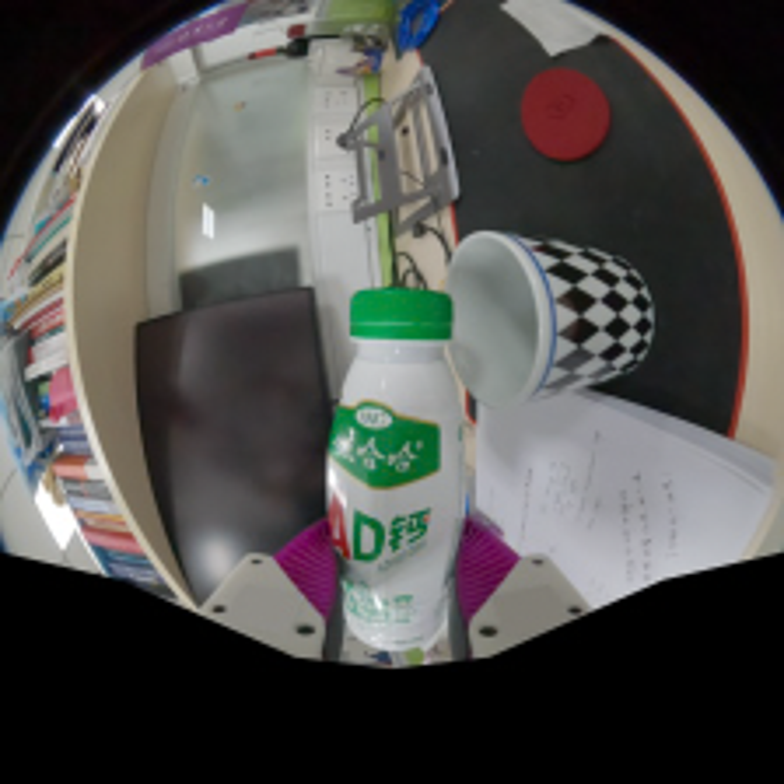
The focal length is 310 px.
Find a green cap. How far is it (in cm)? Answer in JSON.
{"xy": [383, 313], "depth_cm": 9.1}
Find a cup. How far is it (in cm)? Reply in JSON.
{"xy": [568, 313], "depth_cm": 9.4}
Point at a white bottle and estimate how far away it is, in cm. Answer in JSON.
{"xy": [411, 460], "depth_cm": 9.1}
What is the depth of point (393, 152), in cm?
31.1
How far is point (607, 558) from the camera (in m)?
0.147
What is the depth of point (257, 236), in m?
0.446
